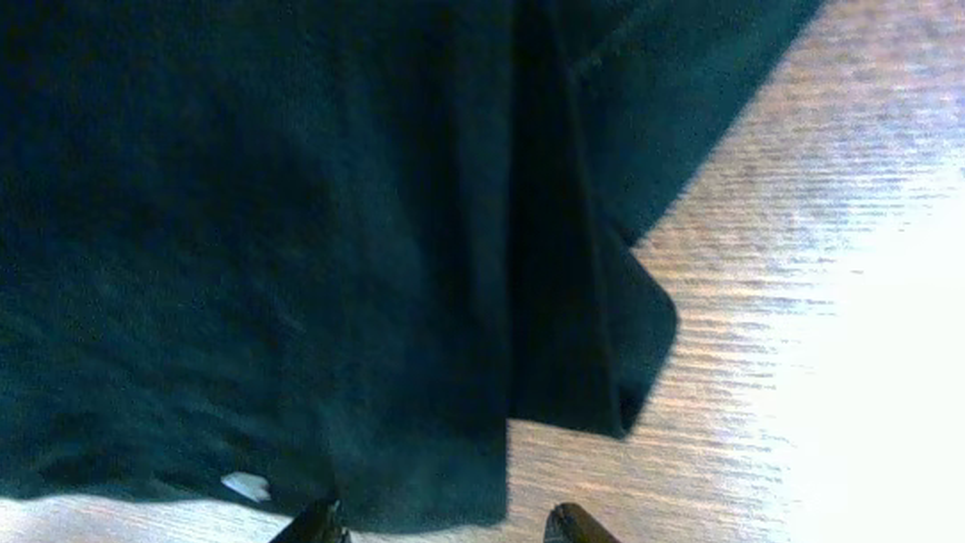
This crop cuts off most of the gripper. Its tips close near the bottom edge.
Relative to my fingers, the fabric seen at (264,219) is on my left.
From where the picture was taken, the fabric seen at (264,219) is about 4 in away.
